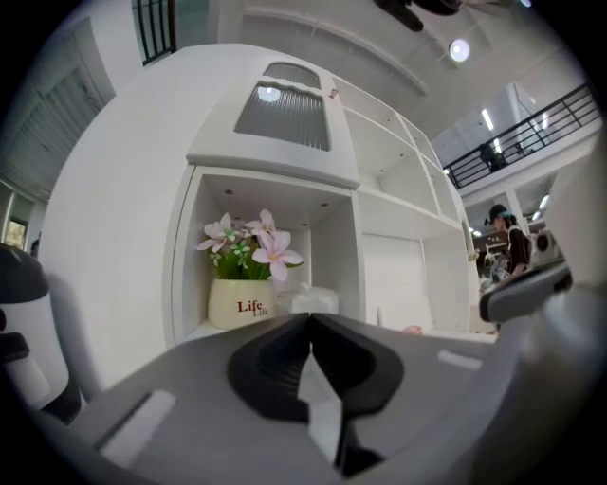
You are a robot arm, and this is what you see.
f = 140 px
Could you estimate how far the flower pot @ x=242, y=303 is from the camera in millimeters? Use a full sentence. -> Looking through the camera, the flower pot @ x=242, y=303 is about 200mm away.
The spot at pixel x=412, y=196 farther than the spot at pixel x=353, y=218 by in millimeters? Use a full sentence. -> In this image, the spot at pixel x=412, y=196 is behind the spot at pixel x=353, y=218 by roughly 252mm.
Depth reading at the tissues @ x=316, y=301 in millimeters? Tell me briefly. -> The tissues @ x=316, y=301 have a depth from the camera of 205mm.
